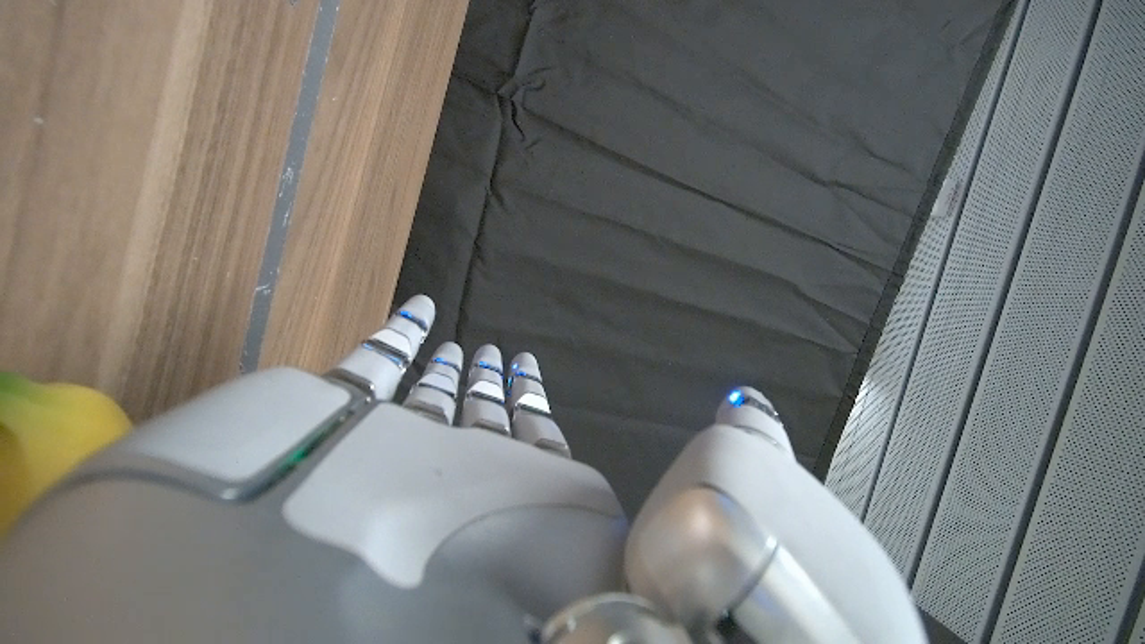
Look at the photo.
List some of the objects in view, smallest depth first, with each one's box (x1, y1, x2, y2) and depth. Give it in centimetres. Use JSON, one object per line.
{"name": "black fabric sheet", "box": [397, 0, 1002, 512], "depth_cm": 65.1}
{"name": "gray perforated metal panel", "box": [866, 0, 1093, 578], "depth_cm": 127.1}
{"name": "gray perforated metal panel", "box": [827, 9, 1022, 517], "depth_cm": 150.1}

